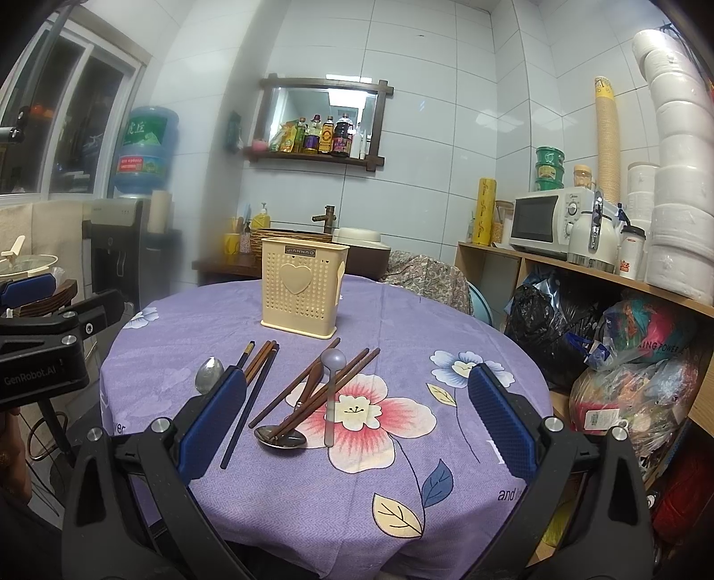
For this image, determine the depth of pixel (538, 86). Measure in centimeters. Just the number.
Answer:
95.2
Find the distance between pixel (484, 105) and the camera. Measure in centimeters. Just the number.
Answer:
131.6
What distance separates pixel (496, 91) from the camera, in centimeters? Just the number.
Answer:
128.9
Next: pixel (580, 311) or pixel (491, 114), which is closer to the camera?
Answer:
pixel (580, 311)
Give the depth of pixel (146, 356) relative to the camera. Measure in centimeters. Just the number.
Answer:
28.7
